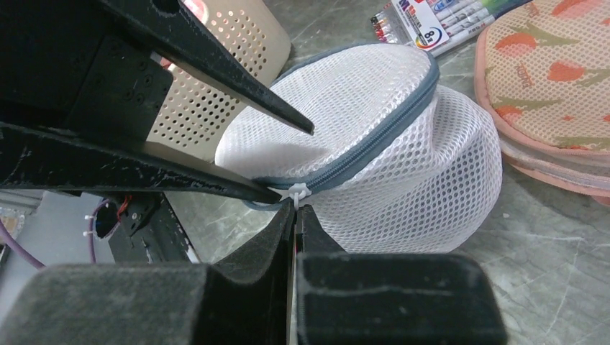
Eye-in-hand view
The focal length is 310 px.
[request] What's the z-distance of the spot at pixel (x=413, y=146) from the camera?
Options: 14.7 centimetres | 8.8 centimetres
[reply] 14.7 centimetres
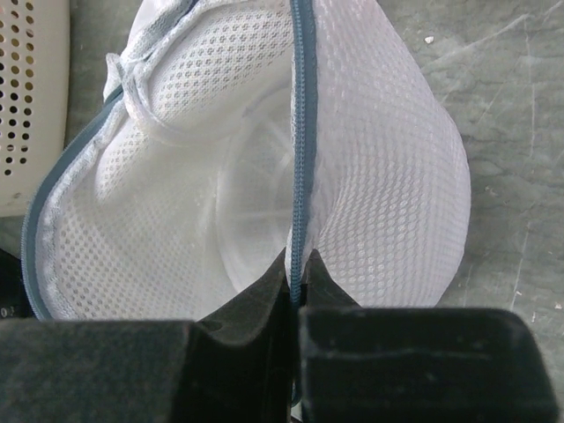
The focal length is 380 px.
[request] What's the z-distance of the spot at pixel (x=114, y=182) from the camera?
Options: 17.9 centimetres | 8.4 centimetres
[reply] 17.9 centimetres
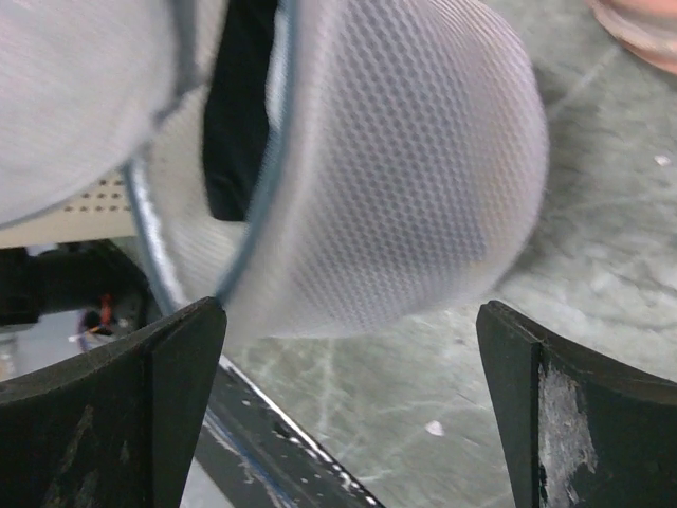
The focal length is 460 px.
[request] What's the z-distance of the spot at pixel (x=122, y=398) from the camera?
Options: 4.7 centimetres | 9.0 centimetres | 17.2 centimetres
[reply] 9.0 centimetres
